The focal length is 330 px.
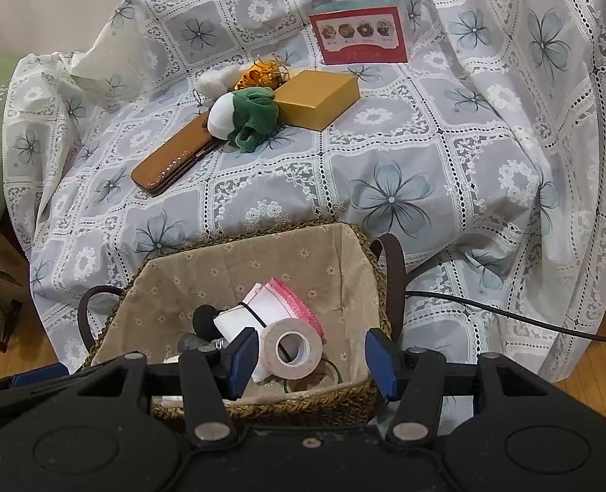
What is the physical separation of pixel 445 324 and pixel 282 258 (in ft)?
0.542

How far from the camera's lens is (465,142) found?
28.7 cm

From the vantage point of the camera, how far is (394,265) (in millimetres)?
216

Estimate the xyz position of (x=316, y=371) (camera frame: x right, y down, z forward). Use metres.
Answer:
(0.011, 0.106, 0.273)

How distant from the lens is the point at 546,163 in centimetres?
26.2

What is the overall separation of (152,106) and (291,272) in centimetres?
47.7

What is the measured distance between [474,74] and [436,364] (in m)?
0.377

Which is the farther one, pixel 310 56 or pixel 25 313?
pixel 25 313

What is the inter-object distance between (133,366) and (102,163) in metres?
0.527

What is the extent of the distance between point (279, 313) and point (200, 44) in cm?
53.1

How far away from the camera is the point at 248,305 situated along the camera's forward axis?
29.9 cm

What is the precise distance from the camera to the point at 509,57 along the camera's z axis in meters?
0.293

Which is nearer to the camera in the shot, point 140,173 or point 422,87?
point 422,87

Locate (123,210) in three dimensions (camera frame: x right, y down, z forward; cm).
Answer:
(-22.0, -4.5, 37.2)

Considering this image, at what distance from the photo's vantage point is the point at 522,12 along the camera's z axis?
0.218m

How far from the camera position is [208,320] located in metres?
0.334

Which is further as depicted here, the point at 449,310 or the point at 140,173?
the point at 140,173

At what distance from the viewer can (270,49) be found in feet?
1.802

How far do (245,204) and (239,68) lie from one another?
282 mm

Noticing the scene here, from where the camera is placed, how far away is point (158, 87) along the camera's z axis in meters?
0.604

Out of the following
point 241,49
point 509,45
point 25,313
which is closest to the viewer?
point 509,45

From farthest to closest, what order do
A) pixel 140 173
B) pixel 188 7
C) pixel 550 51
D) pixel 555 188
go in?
pixel 188 7 > pixel 140 173 > pixel 555 188 > pixel 550 51

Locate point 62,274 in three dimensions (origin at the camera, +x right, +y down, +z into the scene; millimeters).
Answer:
(-314, 35, 358)
